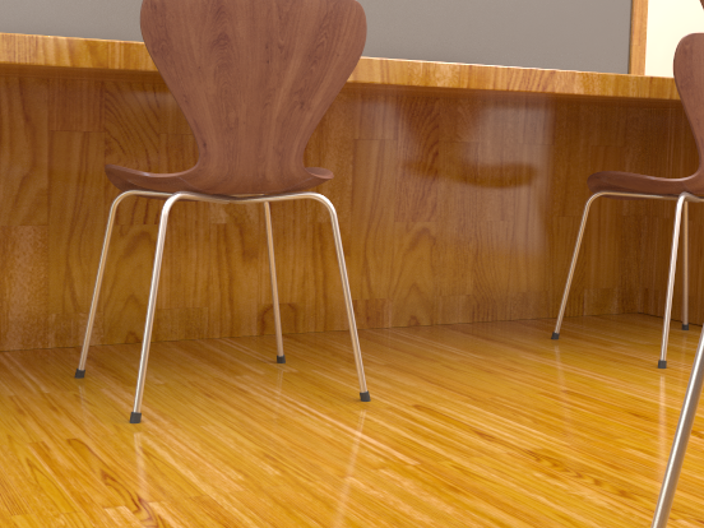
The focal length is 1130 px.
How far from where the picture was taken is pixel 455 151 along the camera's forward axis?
2777 mm

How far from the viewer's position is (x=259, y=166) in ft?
6.12

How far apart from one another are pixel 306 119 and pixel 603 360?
2.99ft

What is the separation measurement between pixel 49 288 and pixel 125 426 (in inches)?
27.4

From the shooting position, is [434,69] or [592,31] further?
[592,31]

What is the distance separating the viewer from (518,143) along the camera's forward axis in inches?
113

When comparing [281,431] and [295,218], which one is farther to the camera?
[295,218]

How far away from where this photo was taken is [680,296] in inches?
116

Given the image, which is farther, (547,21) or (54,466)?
(547,21)

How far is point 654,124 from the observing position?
119 inches

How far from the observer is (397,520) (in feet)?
4.41

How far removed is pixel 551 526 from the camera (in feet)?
4.40

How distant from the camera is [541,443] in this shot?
1711 millimetres

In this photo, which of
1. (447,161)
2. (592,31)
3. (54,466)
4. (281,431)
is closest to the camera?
(54,466)

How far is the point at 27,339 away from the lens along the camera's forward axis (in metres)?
2.35

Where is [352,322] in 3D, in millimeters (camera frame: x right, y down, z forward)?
(1, 100, 1946)

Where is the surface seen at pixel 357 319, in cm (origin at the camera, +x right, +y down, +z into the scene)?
(1, 13, 270)

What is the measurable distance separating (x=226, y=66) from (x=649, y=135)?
63.0 inches

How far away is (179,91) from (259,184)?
212 millimetres

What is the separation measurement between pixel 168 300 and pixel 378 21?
833 mm

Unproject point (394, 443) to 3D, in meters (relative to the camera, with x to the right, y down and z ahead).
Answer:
(0.06, 0.27, 1.69)

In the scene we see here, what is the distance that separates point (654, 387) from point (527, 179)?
34.7 inches

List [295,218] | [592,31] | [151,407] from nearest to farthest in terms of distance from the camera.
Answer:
[151,407] → [295,218] → [592,31]
